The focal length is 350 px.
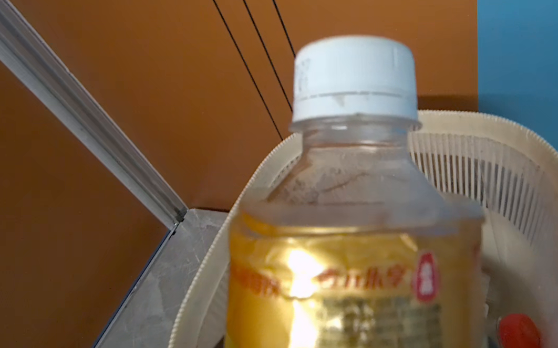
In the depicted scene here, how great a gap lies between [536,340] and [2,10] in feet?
2.363

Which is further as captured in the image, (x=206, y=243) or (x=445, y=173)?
(x=206, y=243)

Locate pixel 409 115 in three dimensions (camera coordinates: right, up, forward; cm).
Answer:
(3.1, 1.3, 7.9)

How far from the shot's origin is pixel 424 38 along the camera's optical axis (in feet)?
1.063

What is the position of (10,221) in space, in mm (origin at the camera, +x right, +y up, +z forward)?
(-371, -59, 615)

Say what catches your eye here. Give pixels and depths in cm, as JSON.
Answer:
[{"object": "red cap", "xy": [517, 337], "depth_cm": 25.2}, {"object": "amber-label bottle", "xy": [354, 273], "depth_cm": 6.1}]

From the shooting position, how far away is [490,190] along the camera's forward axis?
0.289m

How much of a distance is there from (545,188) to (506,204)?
6.4cm

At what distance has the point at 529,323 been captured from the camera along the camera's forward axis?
0.835 feet

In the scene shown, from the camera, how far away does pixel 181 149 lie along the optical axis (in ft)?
2.199

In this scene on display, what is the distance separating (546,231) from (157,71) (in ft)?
1.651

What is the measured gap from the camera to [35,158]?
24.91 inches

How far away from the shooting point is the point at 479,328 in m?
0.069

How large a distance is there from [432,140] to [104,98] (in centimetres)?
54.6

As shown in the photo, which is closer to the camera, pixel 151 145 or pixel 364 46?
pixel 364 46

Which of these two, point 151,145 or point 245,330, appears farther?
point 151,145

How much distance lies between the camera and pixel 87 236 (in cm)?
70.3

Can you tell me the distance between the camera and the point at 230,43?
440 mm
